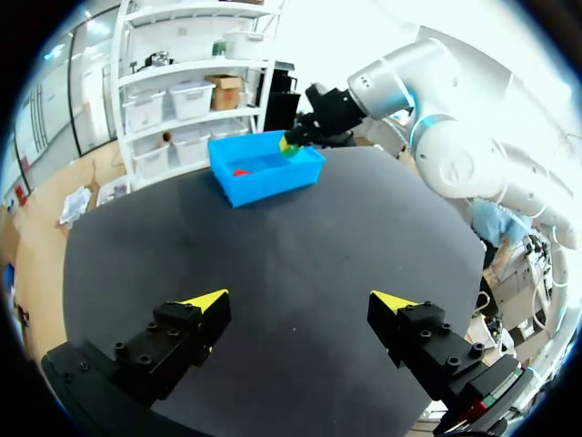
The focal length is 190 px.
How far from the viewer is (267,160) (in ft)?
1.611

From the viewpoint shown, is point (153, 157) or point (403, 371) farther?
point (153, 157)

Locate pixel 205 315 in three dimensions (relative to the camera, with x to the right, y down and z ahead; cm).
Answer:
(-4.5, 4.5, 7.7)

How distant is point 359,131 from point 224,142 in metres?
2.928

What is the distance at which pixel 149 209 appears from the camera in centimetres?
30.0

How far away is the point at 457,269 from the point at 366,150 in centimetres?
58.1

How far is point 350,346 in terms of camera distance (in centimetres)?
22.8

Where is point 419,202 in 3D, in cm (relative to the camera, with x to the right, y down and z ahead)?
(40.6, -6.9, 55.4)

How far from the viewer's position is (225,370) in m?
0.175

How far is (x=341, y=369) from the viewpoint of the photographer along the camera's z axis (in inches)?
7.99

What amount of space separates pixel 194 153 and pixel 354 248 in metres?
1.430

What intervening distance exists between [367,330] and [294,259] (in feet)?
0.548

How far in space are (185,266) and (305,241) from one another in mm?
209

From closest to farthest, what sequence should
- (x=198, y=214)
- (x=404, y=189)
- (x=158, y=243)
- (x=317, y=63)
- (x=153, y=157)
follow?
(x=158, y=243) → (x=198, y=214) → (x=404, y=189) → (x=153, y=157) → (x=317, y=63)

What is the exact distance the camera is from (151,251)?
25.0 cm

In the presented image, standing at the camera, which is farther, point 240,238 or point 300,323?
point 240,238

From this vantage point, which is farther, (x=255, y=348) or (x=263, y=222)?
(x=263, y=222)

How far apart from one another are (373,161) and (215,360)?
0.751 m

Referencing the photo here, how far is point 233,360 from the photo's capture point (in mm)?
187

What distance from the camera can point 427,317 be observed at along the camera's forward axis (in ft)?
0.205

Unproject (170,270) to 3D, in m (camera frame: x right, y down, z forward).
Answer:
(-0.199, 0.074, 0.242)

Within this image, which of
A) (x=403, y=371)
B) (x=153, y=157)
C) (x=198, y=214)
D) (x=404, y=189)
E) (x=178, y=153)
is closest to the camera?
(x=403, y=371)

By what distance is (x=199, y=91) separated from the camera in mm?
901
